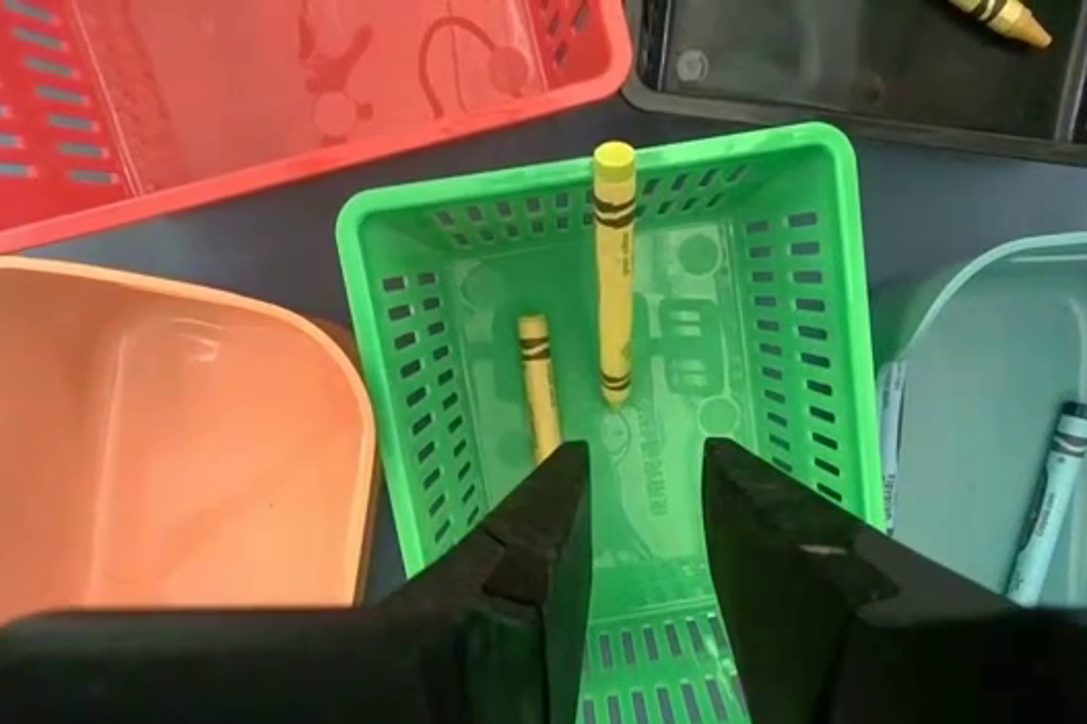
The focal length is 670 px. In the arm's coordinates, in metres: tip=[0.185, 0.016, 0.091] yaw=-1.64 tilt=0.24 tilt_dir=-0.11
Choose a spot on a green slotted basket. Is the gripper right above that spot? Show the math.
Green slotted basket: pixel (467, 248)
Going straight down, the gripper lands at: (614, 395)
Gap right in the image ≈ -0.041 m
Gap up in the image ≈ 0.042 m
Image right, in the arm's axes = (cos(yaw), sin(yaw)) = (cos(-1.64), sin(-1.64)) = (-0.069, -0.998)
Image up, in the arm's axes = (-sin(yaw), cos(yaw)) = (0.998, -0.069)
Move = gap right × image right + gap up × image up = -0.041 × (-0.069, -0.998) + 0.042 × (0.998, -0.069) = (0.045, 0.038) m
Target = tip + move = (0.185, 0.016) + (0.045, 0.038) = (0.230, 0.054) m
Length of the move = √(0.045² + 0.038²) = 0.059 m
Lined up (within 0.02 m)? 0.059 ≥ 0.02, so no
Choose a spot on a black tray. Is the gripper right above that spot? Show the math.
Black tray: pixel (894, 69)
Going straight down, the gripper lands at: (614, 395)
Gap right in the image ≈ 0.082 m
Gap up in the image ≈ 0.094 m
Image right, in the arm's axes = (cos(yaw), sin(yaw)) = (cos(-1.64), sin(-1.64)) = (-0.069, -0.998)
Image up, in the arm's axes = (-sin(yaw), cos(yaw)) = (0.998, -0.069)
Move = gap right × image right + gap up × image up = 0.082 × (-0.069, -0.998) + 0.094 × (0.998, -0.069) = (0.088, -0.088) m
Target = tip + move = (0.185, 0.016) + (0.088, -0.088) = (0.273, -0.072) m
Length of the move = √(0.088² + (-0.088)²) = 0.124 m
Lined up (within 0.02 m)? 0.124 ≥ 0.02, so no
